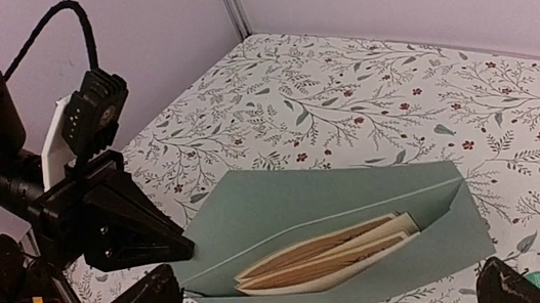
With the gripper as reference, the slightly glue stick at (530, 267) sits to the right.
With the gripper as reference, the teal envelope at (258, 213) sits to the left.
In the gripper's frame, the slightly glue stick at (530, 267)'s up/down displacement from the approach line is 17.0 cm down.
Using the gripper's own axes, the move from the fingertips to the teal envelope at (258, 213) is 3.7 cm left, 4.9 cm down and 8.4 cm forward.
